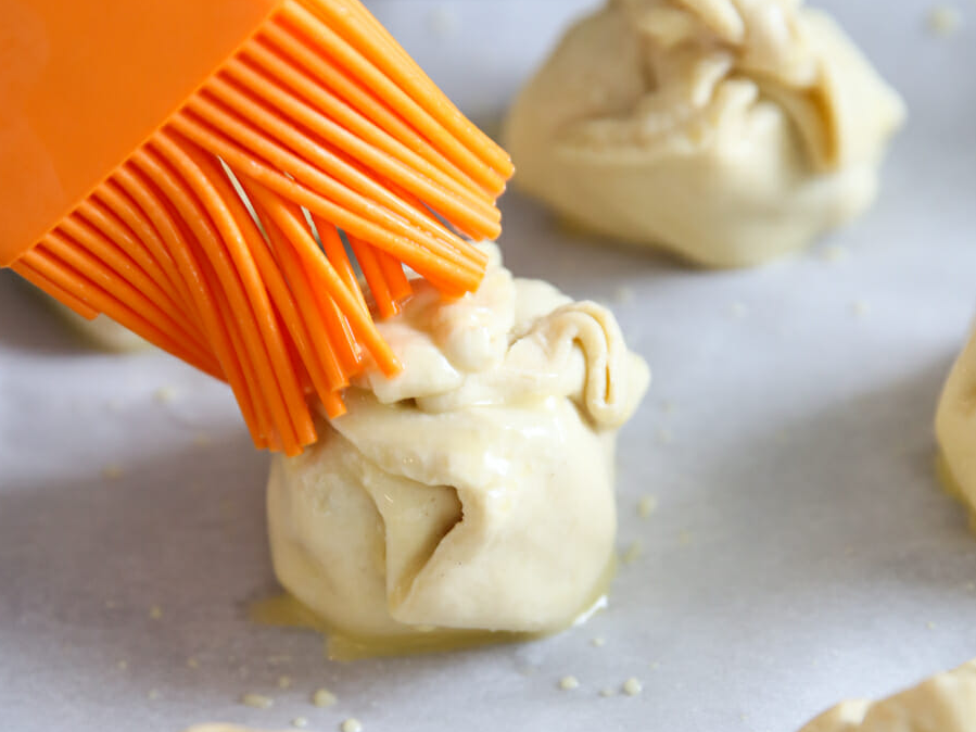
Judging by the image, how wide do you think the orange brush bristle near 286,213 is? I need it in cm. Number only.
3.7
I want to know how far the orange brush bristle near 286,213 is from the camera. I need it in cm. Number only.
24.6
